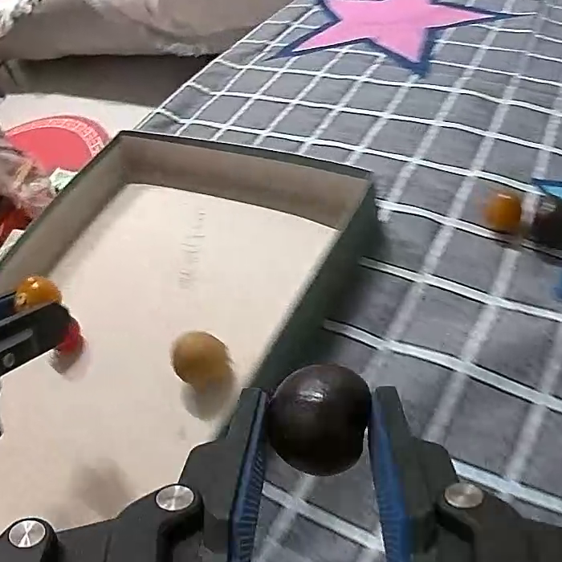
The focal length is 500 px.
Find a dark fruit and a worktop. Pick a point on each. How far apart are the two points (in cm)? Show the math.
Dark fruit: at (319, 417), depth: about 11.2 cm
Worktop: at (488, 374), depth: about 21.1 cm
Gap across the image: about 7.8 cm
Depth gap = 21.1 - 11.2 = 9.9 cm
Straight-line distance = sqrt(gap across the image^2 + depth gap^2) = sqrt(7.8^2 + 9.9^2) = 12.6 cm
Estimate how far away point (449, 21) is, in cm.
42.1
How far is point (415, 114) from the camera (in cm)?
33.7
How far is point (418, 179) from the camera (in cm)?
29.6
